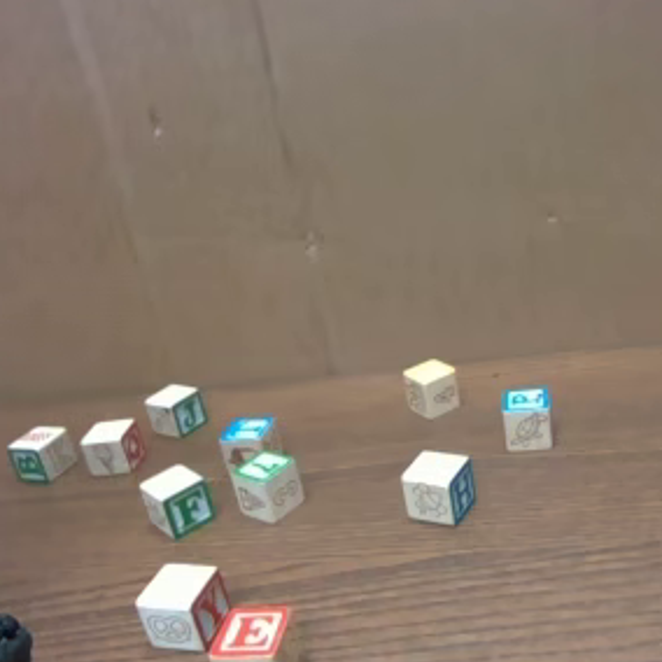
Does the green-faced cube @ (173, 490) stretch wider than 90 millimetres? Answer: no
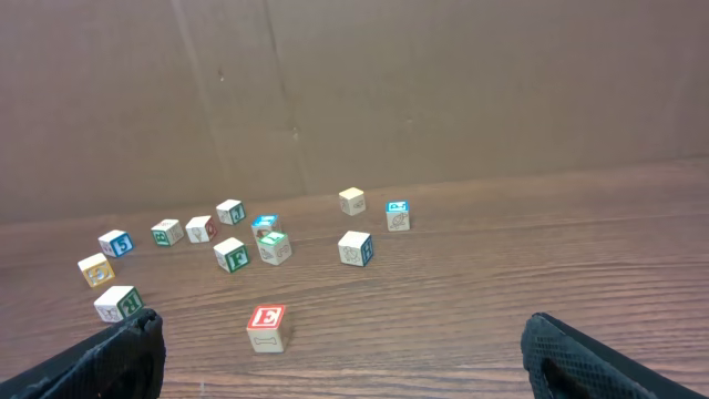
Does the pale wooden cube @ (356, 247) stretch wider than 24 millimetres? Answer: yes
